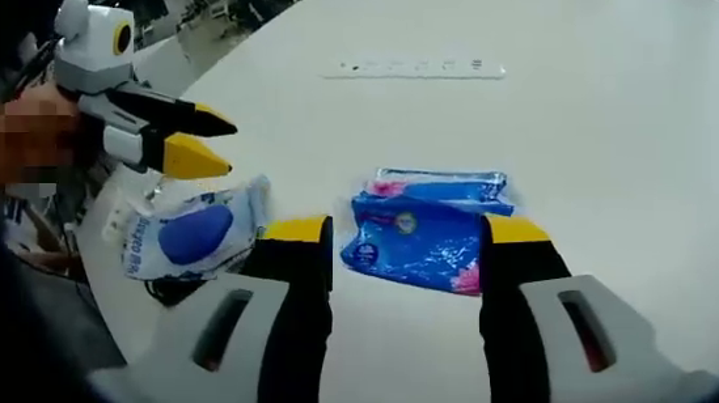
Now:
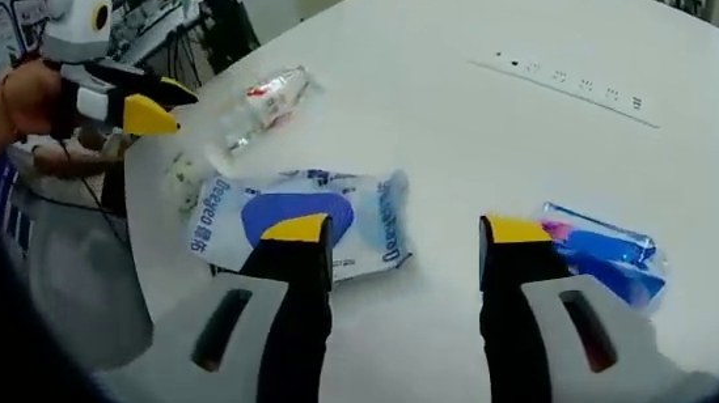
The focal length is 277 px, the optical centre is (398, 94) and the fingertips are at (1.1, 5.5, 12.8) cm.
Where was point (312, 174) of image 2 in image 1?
[204, 197]
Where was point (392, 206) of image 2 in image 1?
[256, 204]
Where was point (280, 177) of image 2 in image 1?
[183, 205]
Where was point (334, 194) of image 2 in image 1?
[219, 206]
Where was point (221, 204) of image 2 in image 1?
[145, 235]
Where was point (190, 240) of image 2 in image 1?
[128, 266]
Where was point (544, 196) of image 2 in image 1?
[380, 165]
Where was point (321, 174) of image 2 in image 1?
[210, 195]
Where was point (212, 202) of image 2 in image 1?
[138, 235]
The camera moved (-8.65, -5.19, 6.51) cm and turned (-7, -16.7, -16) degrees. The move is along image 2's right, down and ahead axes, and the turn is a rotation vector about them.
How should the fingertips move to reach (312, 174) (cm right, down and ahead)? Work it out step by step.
In image 1: (204, 197)
Lens distortion: too large to triangulate
Estimated depth ≈ 27.5 cm
Right of the camera ≈ -9.2 cm
Down from the camera ≈ 8.5 cm
Offset = (right, down, depth) - fingertips = (-9.2, 8.5, 27.5) - (1.1, 5.5, 12.8) = (-10.3, 3.0, 14.7) cm
Would the fingertips close on that exact spot? no
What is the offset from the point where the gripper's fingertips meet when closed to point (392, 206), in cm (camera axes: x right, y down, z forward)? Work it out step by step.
In image 1: (256, 204)
Lens distortion: noticeable, but triangulation still works here
Without the rotation = (256, 204) rotated by (7, 16.7, 16) degrees = (332, 131)
Shift in y = 131 - 206 = -75 px
Pixels from centre = 131 - 94 = 37 px
Depth = (focal length * move down - pixels from centre * move ahead) / shift = (277 * (-5.19) - 37 * 6.51) / (-75) = (-1437.63 - 240.87) / (-75) = -1678.5 / (-75) = 22.4 cm
Right of the camera ≈ -0.6 cm
Down from the camera ≈ 9.6 cm
Offset = (right, down, depth) - fingertips = (-0.6, 9.6, 22.4) - (1.1, 5.5, 12.8) = (-1.7, 4.1, 9.6) cm
Would the fingertips close on that exact spot? no
